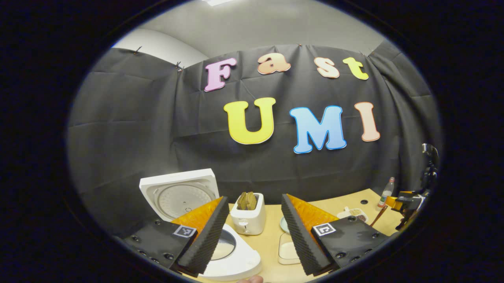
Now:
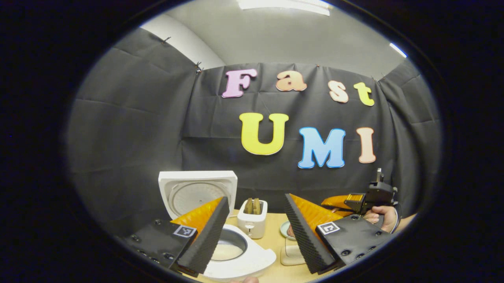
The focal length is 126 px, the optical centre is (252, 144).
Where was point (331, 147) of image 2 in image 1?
[329, 127]
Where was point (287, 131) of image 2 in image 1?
[276, 115]
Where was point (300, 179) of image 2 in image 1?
[298, 166]
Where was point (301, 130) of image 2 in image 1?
[291, 112]
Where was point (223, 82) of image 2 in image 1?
[204, 76]
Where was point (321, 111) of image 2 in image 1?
[310, 90]
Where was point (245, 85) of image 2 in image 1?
[225, 76]
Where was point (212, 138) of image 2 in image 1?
[202, 135]
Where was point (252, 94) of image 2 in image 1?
[234, 82]
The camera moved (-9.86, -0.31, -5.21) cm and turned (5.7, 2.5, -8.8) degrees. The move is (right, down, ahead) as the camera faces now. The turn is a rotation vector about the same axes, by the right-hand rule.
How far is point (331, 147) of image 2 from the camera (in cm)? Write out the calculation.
In image 1: (329, 127)
Lens distortion: too large to triangulate
Depth ≈ 74.4 cm
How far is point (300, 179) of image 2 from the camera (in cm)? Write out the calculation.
In image 1: (298, 166)
Lens distortion: too large to triangulate
Depth ≈ 77.8 cm
